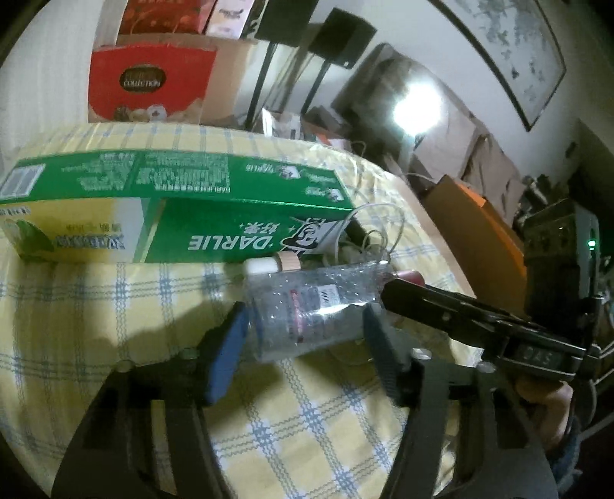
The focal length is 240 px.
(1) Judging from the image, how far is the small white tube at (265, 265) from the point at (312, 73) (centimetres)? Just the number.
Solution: 103.5
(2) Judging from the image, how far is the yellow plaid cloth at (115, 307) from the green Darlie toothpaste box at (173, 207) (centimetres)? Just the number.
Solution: 6.9
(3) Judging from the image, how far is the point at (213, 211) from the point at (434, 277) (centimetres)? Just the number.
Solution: 23.3
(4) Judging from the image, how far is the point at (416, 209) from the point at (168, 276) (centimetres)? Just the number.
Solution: 33.3
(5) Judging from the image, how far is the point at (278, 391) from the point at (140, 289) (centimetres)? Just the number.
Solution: 9.8
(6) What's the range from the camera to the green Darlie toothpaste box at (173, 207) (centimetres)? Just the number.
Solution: 9.7
